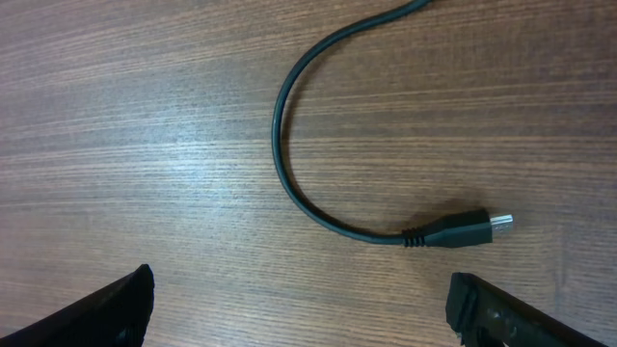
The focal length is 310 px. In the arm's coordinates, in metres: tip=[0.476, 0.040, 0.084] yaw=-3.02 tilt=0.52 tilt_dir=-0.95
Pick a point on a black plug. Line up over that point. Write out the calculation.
Black plug: pixel (466, 229)
Where the gripper would land: (347, 236)
Error right in the picture ≈ 0.061 m
Error up in the picture ≈ 0.009 m
Picture right, in the arm's axes = (cos(yaw), sin(yaw)) = (cos(-3.02), sin(-3.02)) = (-0.993, -0.121)
Picture up, in the arm's axes = (-sin(yaw), cos(yaw)) = (0.121, -0.993)
Move = error right × picture right + error up × picture up = 0.061 × (-0.993, -0.121) + 0.009 × (0.121, -0.993) = (-0.059, -0.016) m
New position = tip + move = (0.476, 0.040) + (-0.059, -0.016) = (0.417, 0.024) m
Length of the move = √((-0.059)² + (-0.016)²) = 0.061 m
Lined up before moving (within 0.02 m)? 0.061 ≥ 0.02, so no
